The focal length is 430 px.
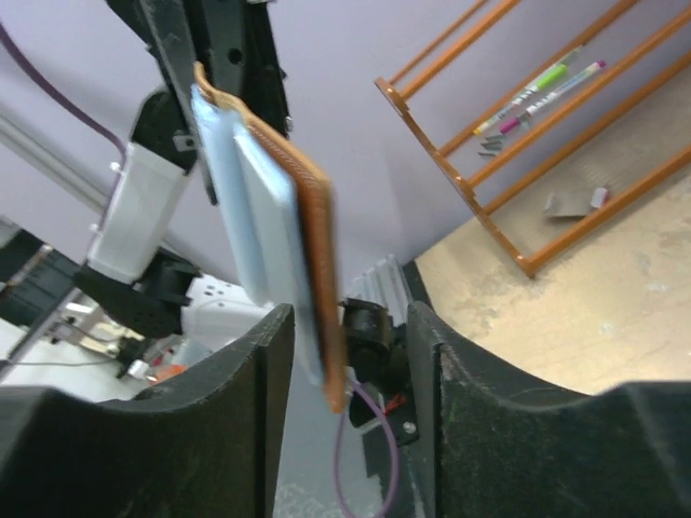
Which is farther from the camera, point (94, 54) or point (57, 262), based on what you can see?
point (57, 262)

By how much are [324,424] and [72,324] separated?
829 millimetres

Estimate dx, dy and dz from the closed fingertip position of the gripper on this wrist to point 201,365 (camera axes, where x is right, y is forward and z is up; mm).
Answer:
(-31, -59, -6)

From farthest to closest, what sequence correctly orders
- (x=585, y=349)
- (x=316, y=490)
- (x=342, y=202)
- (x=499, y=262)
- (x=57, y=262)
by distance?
(x=57, y=262) > (x=342, y=202) > (x=499, y=262) > (x=316, y=490) > (x=585, y=349)

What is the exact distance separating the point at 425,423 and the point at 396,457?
18.18 inches

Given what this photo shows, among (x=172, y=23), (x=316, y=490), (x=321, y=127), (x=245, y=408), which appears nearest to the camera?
(x=245, y=408)

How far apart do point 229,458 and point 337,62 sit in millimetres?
661

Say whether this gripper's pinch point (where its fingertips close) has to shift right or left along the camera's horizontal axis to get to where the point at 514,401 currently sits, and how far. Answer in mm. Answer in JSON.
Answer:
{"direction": "right", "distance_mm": 25}

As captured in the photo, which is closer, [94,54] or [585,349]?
[585,349]

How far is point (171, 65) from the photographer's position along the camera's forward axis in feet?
0.758

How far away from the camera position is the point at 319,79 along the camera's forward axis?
65.1 cm

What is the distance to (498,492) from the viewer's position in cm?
6.5

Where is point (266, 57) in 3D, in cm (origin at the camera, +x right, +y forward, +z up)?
(-5.5, 26.6, 13.1)

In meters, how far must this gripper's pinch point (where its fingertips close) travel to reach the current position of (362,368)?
0.420

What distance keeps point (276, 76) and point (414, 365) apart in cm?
21.5

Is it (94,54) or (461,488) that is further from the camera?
(94,54)

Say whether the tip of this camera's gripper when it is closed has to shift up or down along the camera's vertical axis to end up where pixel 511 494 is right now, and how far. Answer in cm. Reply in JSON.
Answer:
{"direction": "down", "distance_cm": 1.7}

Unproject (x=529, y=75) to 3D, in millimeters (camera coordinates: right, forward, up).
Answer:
(276, 656, 296)

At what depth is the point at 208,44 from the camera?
0.234m

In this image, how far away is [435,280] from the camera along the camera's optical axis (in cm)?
72.5

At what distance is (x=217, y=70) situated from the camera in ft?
0.760

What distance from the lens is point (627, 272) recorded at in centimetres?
49.6

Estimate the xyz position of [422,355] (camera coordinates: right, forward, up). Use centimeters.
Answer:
(1.9, 11.7, -2.5)

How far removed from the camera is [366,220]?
80.7cm

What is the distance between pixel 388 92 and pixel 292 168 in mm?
443

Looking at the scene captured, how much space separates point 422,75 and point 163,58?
1.151ft

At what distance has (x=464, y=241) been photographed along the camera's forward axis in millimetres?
741
